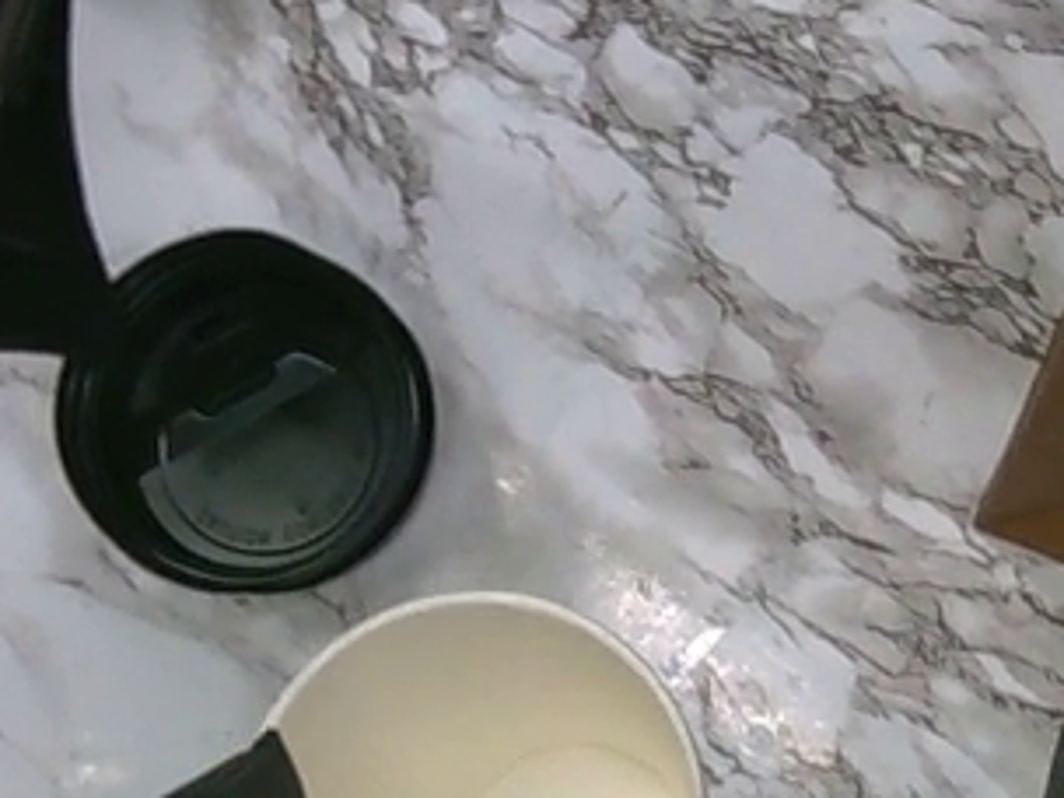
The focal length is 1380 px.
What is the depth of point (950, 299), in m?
0.386
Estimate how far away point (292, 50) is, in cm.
42.5
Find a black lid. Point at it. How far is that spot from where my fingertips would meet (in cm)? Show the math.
Where the fingertips would meet: pixel (667, 781), depth ≈ 14.9 cm
Black lid: pixel (243, 418), depth ≈ 36.5 cm
Ahead = object depth − fingertip depth = 36.5 − 14.9 = 21.6 cm
Right of the fingertips ≈ -12.2 cm
Down from the fingertips ≈ -6.8 cm
Straight-line distance = √(ahead² + right² + down²) = √(21.6² + (-12.2)² + (-6.8)²) = 25.7 cm
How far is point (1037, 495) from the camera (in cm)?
33.5
